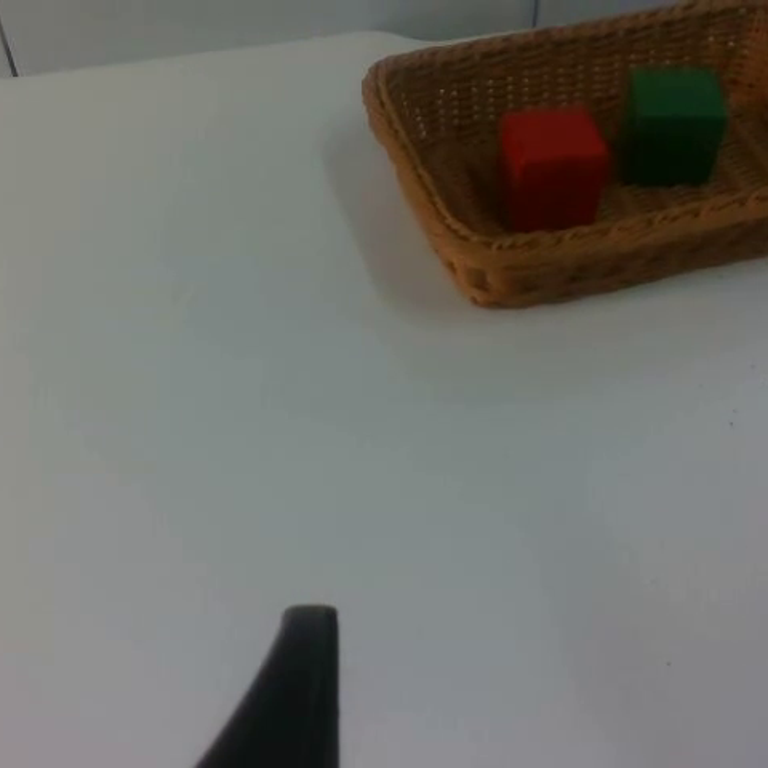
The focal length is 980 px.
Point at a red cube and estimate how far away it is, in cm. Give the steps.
Pixel: (554, 165)
Edges: (501, 169), (610, 169)
Size in the image = 610 - 501 = 109 px
Physical size ≈ 5.9 cm
Distance = focal length × physical size / size in the image = 980 × 5.9 / 109 = 53.0 cm
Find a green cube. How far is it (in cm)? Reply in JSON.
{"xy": [671, 120], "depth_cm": 56.1}
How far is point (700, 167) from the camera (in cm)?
58.4
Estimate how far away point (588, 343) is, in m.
0.534
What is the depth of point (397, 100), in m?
0.597
